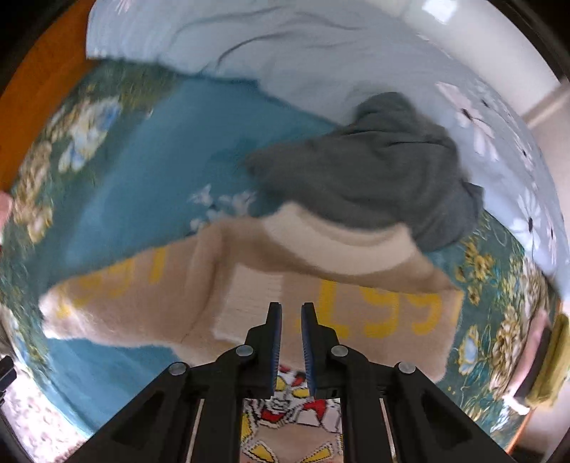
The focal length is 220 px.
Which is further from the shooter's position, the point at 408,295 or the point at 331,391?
the point at 408,295

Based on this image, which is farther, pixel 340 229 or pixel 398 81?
pixel 398 81

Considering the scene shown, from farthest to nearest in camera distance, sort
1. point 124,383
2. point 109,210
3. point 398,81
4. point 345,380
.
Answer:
point 398,81
point 109,210
point 124,383
point 345,380

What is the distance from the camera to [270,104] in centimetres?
31.3

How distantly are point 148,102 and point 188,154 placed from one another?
200 mm

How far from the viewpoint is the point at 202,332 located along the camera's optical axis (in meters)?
0.190

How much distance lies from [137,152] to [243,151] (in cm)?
18.7

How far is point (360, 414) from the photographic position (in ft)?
0.151

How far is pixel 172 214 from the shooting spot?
0.865 feet

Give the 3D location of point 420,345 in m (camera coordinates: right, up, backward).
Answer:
(0.165, -0.121, -0.220)

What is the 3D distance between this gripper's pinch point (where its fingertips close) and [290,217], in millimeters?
104

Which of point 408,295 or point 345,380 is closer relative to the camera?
point 345,380

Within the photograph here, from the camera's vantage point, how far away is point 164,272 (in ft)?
0.749

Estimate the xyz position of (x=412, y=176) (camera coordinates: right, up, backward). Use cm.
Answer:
(16.1, 9.5, -24.2)

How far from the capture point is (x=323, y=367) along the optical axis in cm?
7.1

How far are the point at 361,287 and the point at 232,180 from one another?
21.2cm

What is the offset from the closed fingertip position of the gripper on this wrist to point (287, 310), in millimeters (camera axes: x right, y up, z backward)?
(-2, -26, -91)

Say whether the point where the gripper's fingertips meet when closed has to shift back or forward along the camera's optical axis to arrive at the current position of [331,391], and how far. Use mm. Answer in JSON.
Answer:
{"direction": "back", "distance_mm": 66}

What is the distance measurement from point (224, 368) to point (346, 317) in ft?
0.576

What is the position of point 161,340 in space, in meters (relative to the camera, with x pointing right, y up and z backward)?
(-0.125, -0.090, -0.177)

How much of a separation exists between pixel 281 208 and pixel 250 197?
0.086 m

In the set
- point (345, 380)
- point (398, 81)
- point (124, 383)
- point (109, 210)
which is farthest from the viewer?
point (398, 81)

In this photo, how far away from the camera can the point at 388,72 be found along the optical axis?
29.1cm

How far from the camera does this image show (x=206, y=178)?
0.279 meters

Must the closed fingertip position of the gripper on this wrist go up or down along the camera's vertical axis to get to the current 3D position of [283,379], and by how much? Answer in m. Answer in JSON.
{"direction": "down", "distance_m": 0.103}

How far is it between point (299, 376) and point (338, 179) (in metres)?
0.224

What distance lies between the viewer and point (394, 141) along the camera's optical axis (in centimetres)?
25.5
